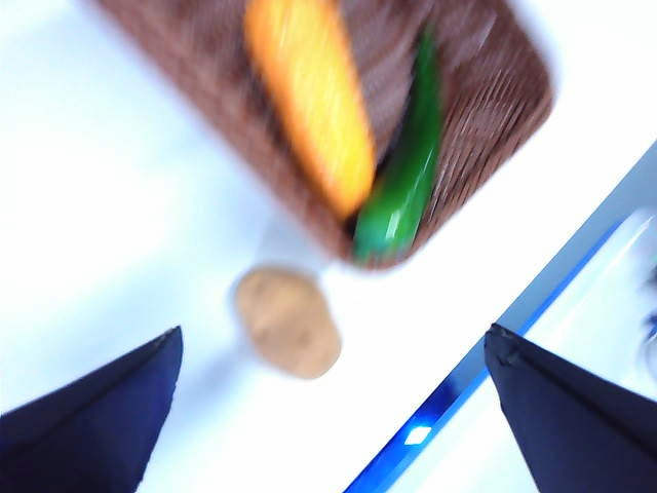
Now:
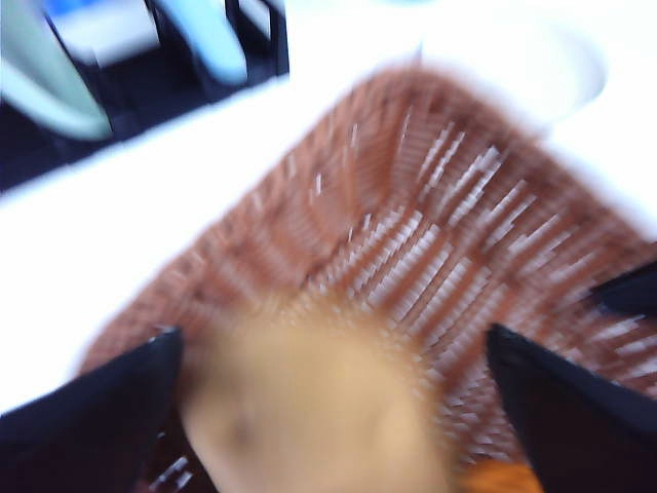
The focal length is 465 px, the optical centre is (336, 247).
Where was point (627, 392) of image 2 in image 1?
on the gripper
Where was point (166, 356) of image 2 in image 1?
on the gripper
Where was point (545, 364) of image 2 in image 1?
on the gripper
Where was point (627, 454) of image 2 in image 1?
on the gripper
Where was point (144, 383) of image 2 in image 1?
on the gripper
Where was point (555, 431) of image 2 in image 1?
on the gripper
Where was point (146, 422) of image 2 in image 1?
on the gripper
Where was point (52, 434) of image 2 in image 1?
on the gripper
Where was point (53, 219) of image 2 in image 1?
out of view
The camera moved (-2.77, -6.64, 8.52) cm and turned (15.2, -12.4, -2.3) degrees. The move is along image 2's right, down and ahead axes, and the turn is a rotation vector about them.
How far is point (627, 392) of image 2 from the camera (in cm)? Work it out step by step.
In image 1: it moves with the camera, so can't triangulate
Depth ≈ 9.2 cm
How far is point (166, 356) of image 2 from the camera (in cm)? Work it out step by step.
In image 1: it moves with the camera, so can't triangulate
Depth ≈ 11.5 cm
